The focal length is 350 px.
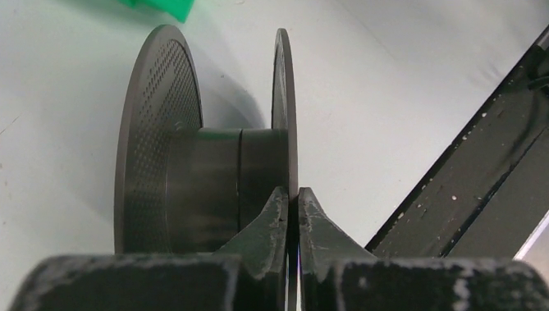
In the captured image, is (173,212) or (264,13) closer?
(173,212)

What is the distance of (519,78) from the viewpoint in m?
0.35

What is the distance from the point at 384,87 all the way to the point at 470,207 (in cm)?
14.8

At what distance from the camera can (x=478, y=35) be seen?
347 mm

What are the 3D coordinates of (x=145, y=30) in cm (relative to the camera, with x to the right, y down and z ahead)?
(-11.6, -11.3, 32.4)

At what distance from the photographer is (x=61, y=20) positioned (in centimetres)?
31.9

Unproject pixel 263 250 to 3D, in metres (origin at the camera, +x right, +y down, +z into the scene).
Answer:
(-0.002, 0.022, 0.082)

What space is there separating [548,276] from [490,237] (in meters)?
0.08

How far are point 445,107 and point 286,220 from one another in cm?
30.0

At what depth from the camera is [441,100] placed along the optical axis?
1.124 feet

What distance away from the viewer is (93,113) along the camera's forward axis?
320mm

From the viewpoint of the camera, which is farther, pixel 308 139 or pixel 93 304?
pixel 308 139

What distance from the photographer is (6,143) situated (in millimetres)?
315

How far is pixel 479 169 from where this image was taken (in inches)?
13.42

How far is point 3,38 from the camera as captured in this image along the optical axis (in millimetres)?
316

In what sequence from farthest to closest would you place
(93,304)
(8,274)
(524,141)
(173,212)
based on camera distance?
1. (524,141)
2. (8,274)
3. (173,212)
4. (93,304)

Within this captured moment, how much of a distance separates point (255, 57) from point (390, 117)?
5.58 inches

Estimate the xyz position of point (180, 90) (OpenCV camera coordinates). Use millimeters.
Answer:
(-58, -40, 222)

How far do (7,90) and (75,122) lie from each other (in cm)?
6.1

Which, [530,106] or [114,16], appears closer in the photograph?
[114,16]

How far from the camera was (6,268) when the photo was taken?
1.027 ft

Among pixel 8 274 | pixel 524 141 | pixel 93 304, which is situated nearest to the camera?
pixel 93 304

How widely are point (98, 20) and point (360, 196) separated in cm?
28.7
